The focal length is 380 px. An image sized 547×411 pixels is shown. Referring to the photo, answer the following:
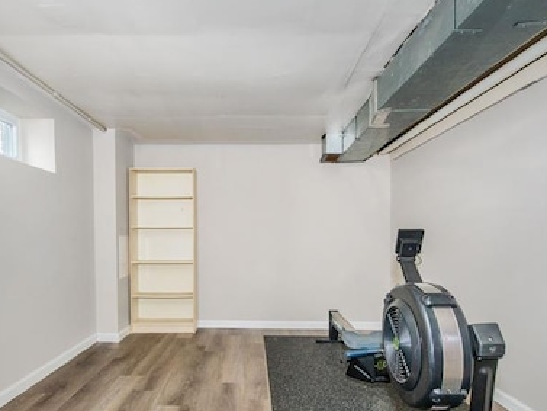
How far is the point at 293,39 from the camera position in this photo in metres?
2.28

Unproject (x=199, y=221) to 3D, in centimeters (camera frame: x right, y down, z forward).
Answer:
(-94, 22, 467)

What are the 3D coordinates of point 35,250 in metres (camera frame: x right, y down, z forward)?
(-1.87, 0.36, 2.80)

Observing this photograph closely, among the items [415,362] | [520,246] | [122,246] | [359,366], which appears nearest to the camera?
[415,362]

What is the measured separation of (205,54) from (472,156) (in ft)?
7.13

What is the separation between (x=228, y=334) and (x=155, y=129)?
2.44 meters

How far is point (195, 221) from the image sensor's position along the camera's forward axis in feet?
14.6

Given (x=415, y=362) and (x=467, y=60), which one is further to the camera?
(x=467, y=60)

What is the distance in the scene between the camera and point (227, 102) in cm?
327

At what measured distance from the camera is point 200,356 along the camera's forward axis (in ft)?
11.3

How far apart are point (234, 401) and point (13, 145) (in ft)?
8.87

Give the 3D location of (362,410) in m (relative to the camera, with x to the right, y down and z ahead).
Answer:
(0.60, 1.40, 2.45)

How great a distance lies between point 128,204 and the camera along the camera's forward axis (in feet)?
14.5

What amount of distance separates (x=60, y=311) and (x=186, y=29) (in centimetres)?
255

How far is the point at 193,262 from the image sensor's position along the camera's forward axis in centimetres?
431

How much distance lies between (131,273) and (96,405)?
2.13 m

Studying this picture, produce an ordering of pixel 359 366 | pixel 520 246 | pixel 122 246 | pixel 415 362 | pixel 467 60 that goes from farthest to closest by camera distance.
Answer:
pixel 122 246, pixel 359 366, pixel 520 246, pixel 467 60, pixel 415 362

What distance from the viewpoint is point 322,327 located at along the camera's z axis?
4.61 metres

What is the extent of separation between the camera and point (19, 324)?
8.33 ft

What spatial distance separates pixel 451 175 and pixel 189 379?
9.25 ft

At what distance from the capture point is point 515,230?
2.56 metres

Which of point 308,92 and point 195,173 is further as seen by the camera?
point 195,173

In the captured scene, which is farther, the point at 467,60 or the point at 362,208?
the point at 362,208
